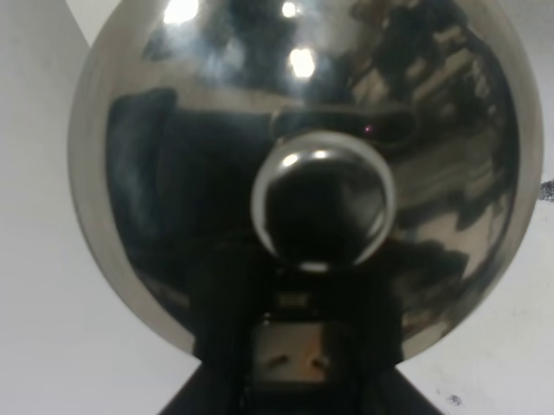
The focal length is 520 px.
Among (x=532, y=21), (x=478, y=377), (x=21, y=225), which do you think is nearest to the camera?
(x=532, y=21)

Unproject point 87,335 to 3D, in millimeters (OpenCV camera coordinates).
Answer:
(-138, 88, 378)

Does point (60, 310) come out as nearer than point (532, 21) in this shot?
No

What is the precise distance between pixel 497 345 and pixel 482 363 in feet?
0.069

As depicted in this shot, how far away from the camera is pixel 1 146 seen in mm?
333

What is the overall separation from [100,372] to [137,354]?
2.8 cm

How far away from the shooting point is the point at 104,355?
38.4 centimetres

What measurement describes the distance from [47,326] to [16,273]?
0.142 ft

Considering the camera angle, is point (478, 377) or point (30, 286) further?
point (30, 286)

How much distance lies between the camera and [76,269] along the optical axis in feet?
1.208

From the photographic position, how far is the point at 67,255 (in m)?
0.364

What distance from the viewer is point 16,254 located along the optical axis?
347 mm

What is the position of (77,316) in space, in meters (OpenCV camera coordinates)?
(-0.144, 0.074, 0.373)

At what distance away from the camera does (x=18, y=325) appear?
14.02 inches

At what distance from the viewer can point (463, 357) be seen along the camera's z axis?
0.939 feet

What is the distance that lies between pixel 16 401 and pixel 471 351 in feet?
0.982

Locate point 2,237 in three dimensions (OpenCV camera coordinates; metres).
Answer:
(-0.180, 0.017, 0.341)

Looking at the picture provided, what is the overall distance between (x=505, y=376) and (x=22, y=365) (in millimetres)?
306

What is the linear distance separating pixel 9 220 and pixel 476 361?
0.968 ft

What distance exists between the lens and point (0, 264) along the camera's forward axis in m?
0.344

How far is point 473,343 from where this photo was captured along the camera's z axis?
27.4 cm

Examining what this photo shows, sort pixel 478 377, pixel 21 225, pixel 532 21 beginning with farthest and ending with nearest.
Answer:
1. pixel 21 225
2. pixel 478 377
3. pixel 532 21
